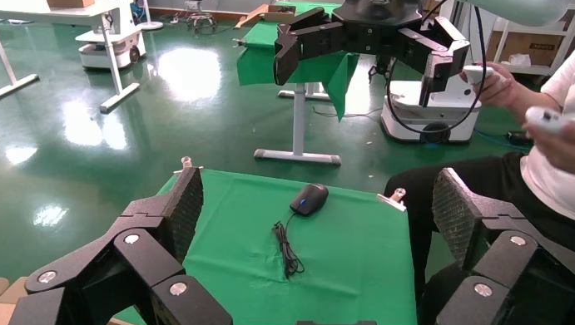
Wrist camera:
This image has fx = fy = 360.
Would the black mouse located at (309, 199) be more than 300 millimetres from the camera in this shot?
yep

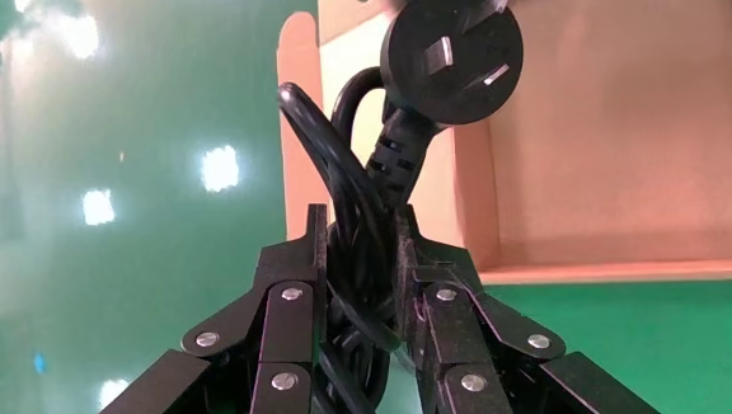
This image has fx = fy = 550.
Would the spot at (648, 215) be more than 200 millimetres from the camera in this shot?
yep

